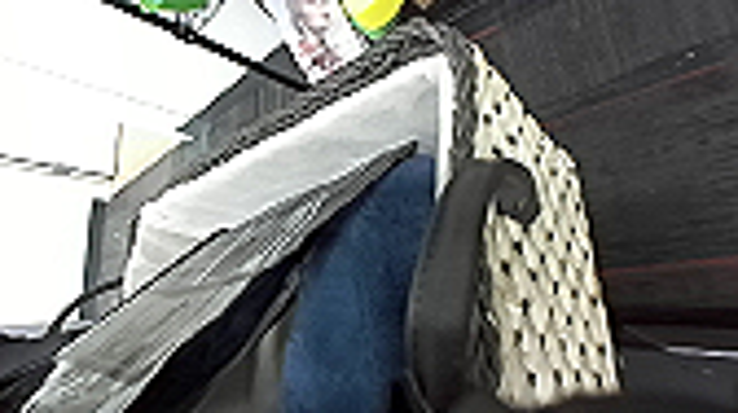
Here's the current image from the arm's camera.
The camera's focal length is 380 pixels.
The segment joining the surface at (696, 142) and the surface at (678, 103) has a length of 3 inches.
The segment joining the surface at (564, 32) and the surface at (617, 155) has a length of 11 inches.
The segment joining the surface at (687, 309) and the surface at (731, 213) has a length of 6 inches.
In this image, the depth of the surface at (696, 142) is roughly 23 inches.
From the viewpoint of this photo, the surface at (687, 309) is 22 inches away.
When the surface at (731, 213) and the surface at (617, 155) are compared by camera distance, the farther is the surface at (617, 155).
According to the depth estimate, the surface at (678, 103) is 24 inches from the camera.
